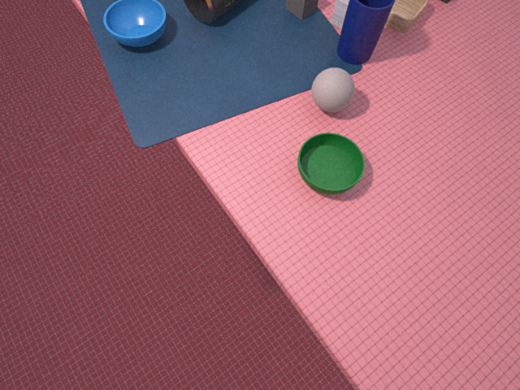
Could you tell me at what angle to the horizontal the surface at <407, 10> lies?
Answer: 0 degrees
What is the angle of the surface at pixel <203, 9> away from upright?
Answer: 0 degrees
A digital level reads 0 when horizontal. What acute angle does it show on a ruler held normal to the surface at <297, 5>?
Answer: 0 degrees
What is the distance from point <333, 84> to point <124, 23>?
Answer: 13.2 inches
